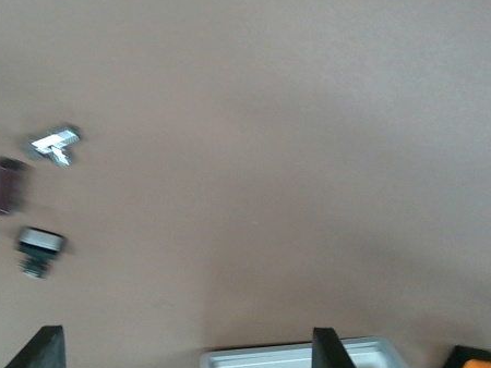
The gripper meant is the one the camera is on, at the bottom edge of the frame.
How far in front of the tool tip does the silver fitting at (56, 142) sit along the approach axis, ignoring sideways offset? 31.0 cm.
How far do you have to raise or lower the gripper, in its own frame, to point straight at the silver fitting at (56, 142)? Up: 9.1 cm.
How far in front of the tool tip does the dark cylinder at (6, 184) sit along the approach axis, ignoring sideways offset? 31.5 cm.
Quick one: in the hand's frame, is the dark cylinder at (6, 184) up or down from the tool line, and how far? Up: 4.3 cm.
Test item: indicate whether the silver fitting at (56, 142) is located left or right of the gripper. Left.
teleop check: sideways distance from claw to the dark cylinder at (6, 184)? Left: 22.6 cm.
